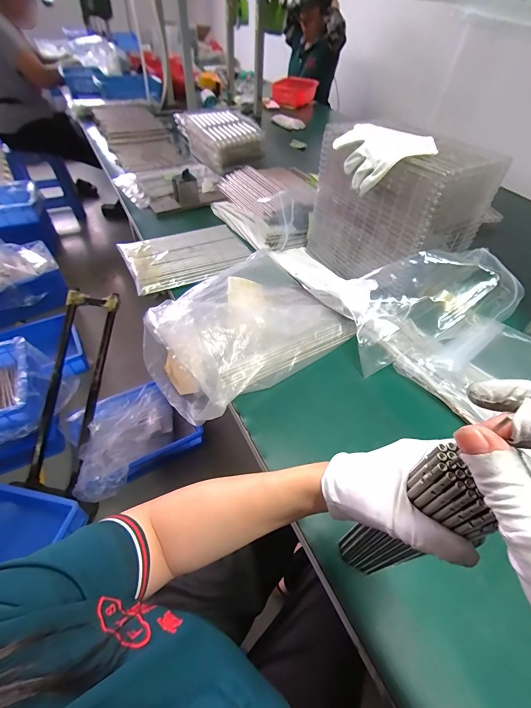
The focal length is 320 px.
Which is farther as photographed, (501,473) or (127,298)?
(127,298)

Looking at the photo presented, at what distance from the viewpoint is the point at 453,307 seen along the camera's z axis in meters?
0.54

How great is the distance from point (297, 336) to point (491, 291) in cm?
32.2

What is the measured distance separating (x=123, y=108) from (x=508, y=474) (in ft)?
5.34

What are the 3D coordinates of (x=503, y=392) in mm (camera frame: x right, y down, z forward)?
(125, 20, 170)

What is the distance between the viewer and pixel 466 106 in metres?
1.63

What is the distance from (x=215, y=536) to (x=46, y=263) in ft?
4.93

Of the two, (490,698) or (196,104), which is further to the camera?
(196,104)

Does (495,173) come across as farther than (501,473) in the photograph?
Yes

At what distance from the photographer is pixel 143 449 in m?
1.08

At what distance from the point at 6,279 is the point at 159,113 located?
924mm

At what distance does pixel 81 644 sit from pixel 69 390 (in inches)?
41.42

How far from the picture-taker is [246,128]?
3.413ft

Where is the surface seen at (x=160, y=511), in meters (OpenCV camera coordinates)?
(-0.107, 0.159, 0.328)

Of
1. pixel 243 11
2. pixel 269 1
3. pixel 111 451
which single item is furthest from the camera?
pixel 243 11

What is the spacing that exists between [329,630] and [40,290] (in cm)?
155.1

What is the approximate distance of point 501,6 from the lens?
1.371ft

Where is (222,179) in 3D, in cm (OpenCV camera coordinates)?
(-12.7, -52.0, 96.5)

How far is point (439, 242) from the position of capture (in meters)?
0.57

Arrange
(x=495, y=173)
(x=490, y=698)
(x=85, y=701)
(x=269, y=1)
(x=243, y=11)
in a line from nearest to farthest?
(x=85, y=701) → (x=490, y=698) → (x=495, y=173) → (x=269, y=1) → (x=243, y=11)

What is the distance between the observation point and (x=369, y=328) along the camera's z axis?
0.55 meters

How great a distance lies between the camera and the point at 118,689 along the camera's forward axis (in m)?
0.20

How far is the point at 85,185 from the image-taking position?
209.9 cm
